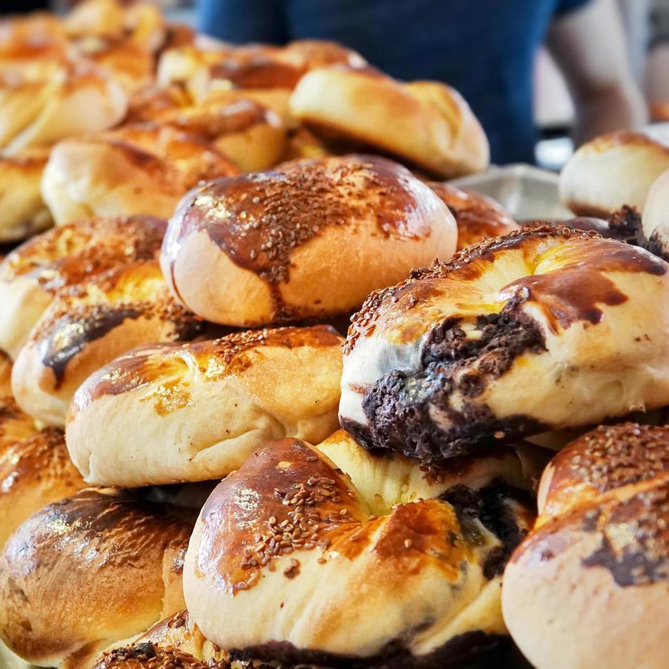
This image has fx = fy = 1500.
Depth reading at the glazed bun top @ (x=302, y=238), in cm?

56.3 centimetres.

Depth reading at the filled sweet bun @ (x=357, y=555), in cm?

47.0 centimetres.

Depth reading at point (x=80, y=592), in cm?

57.9 centimetres.

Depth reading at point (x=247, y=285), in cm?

56.9 centimetres.

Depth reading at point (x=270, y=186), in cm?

58.7 centimetres.

